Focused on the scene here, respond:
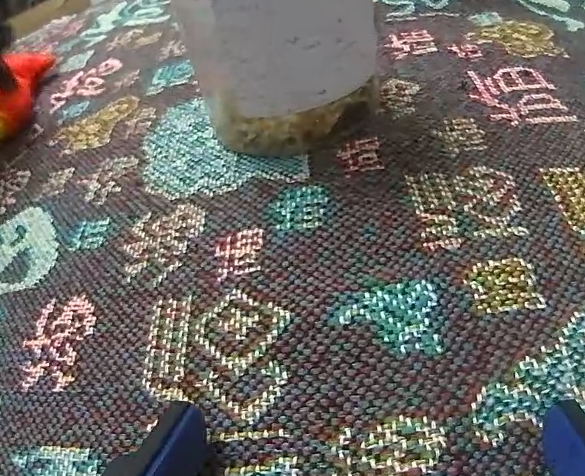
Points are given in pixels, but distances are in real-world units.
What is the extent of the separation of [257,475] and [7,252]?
0.173 metres

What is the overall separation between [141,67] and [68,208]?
14.7 cm

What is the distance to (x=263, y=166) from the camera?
0.200 metres

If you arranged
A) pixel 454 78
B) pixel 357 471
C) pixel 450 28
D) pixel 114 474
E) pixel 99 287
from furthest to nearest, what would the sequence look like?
pixel 450 28 → pixel 454 78 → pixel 99 287 → pixel 357 471 → pixel 114 474

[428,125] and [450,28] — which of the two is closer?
[428,125]

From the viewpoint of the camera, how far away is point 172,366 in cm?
14.1

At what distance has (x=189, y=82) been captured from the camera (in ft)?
0.908

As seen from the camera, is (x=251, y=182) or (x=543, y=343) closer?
(x=543, y=343)

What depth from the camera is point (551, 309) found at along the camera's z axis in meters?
0.125

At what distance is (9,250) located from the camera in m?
0.206

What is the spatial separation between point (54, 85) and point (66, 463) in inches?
12.87

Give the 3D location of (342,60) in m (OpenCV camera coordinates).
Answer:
(0.018, -0.070, 0.177)

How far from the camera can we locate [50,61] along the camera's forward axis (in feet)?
1.180

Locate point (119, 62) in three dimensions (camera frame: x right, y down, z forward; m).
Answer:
(-0.141, -0.140, 0.340)

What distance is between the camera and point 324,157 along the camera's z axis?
0.195m

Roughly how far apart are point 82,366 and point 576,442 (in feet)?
0.498

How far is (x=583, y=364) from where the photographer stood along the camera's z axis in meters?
0.110

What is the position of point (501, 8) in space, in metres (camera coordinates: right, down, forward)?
(0.140, -0.167, 0.280)

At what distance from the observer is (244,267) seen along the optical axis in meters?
0.162

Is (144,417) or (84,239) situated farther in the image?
(84,239)

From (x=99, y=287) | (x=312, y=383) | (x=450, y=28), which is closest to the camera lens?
(x=312, y=383)

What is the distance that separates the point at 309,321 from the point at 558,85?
0.177 m
